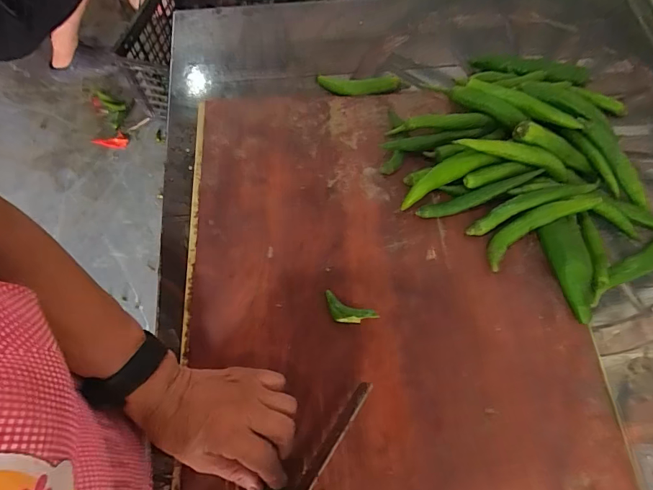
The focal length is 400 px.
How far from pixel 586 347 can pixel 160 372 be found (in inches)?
15.91

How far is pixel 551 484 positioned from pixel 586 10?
65.6 cm

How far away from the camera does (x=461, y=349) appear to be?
1.322 feet

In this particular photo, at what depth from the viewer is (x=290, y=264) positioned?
42.7 centimetres

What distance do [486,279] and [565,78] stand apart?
310mm

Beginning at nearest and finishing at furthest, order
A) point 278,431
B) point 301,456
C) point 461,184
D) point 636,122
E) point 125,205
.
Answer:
point 278,431, point 301,456, point 461,184, point 636,122, point 125,205

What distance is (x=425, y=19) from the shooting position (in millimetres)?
626

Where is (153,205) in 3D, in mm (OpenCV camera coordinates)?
(-576, -133, 1316)

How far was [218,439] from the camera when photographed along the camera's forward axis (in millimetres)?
303

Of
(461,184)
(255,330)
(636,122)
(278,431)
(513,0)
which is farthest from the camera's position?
(513,0)

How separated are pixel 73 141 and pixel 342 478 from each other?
1.452m

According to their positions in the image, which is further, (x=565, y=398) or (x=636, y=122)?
(x=636, y=122)

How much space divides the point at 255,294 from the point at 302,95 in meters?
0.283

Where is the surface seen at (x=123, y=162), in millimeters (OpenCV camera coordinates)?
(-692, -280, 1341)

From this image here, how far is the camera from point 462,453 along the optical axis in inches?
14.32

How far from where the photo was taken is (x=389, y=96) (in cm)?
54.1

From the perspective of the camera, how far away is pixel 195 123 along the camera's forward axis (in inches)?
19.86

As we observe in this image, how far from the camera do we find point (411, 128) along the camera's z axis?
489 millimetres

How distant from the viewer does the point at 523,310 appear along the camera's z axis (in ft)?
1.384

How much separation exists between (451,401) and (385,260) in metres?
0.149

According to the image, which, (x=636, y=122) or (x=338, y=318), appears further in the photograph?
(x=636, y=122)

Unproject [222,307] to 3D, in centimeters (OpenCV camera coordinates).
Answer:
(-10.8, 6.4, 41.0)

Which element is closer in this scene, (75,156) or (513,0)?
(513,0)
